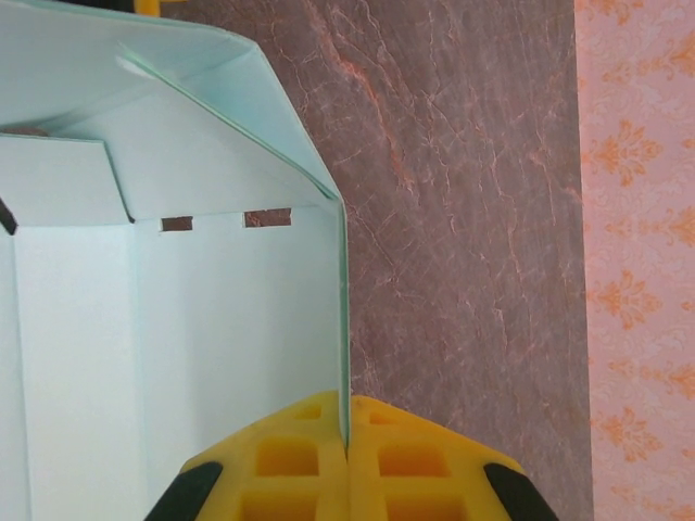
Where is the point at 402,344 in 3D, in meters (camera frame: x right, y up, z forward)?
(0.033, -0.058, 0.281)

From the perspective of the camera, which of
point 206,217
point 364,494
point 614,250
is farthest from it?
point 614,250

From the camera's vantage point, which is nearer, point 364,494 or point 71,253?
point 364,494

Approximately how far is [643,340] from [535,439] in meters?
0.14

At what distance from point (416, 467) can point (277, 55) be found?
206 millimetres

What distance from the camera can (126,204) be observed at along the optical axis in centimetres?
14.9

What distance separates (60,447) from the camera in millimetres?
149

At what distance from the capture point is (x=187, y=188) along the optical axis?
5.04 inches

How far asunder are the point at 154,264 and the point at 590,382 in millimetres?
468

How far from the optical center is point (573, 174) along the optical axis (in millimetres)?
411

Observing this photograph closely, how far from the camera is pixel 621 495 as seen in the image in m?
0.45

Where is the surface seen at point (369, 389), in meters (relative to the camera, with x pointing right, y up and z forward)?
(0.011, -0.083, 0.266)

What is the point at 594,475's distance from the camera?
0.47 metres

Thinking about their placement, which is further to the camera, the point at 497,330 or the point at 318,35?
the point at 497,330

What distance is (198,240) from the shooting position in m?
0.14

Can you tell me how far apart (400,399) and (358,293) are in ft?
0.27

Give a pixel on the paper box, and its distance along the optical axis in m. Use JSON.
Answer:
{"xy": [217, 326], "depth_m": 0.132}

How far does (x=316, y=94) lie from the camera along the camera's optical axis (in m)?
0.23
